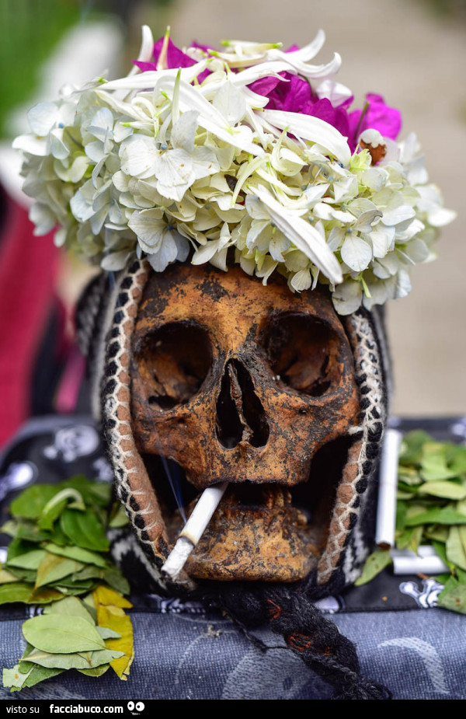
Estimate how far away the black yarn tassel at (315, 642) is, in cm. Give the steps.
Opposite edges: (235, 585), (390, 698)
Physical span ≈ 8.4 cm
Span in the image = √((390 − 235)² + (698 − 585)²) = 192 px
Focal length ≈ 1480 px
Distance = focal length × physical span / span in the image = 1480 × 8.4 / 192 = 64.8 cm
